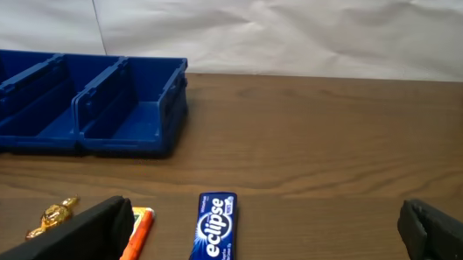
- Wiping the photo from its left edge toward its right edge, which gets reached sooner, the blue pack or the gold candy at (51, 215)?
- The gold candy.
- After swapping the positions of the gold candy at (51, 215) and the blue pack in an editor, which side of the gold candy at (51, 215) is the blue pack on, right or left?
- Left.
